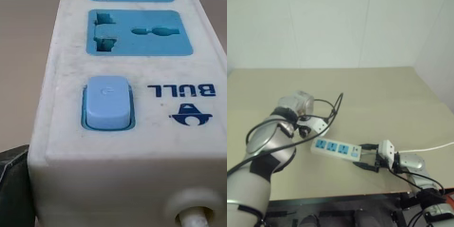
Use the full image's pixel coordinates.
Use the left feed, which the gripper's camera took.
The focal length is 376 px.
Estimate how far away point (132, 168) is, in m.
0.079
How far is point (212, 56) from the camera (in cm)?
10.8
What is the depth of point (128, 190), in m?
0.083
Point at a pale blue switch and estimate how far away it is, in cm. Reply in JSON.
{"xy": [106, 104], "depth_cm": 8.6}
